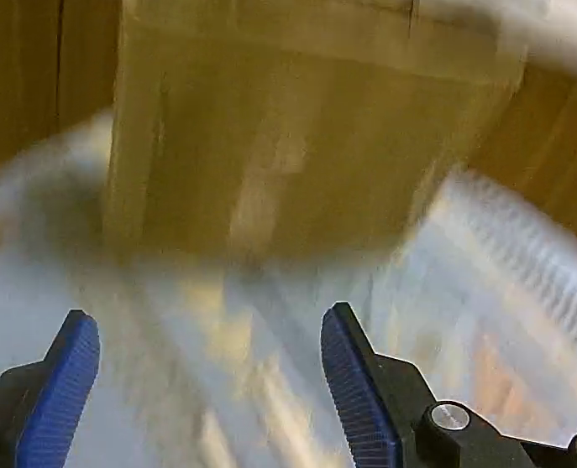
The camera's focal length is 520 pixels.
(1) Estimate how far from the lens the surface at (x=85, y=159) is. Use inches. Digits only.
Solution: 11.4
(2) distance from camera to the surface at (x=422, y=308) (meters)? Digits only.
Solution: 0.290
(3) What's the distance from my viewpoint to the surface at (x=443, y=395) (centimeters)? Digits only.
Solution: 25.4
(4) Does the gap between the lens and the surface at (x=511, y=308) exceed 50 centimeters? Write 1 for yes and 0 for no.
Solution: 0
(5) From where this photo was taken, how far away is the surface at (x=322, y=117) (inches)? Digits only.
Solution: 8.1
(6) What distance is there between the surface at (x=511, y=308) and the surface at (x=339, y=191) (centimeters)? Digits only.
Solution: 15.5
